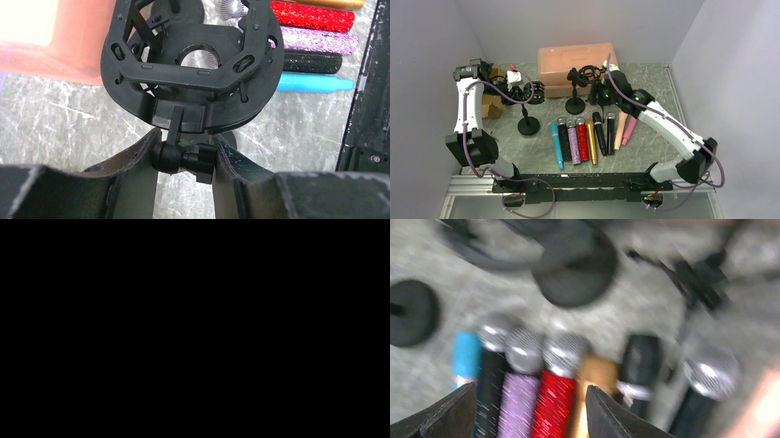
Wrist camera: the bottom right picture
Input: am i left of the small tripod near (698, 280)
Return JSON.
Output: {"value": true}
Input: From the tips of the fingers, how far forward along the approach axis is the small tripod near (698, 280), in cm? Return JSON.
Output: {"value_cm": 15}
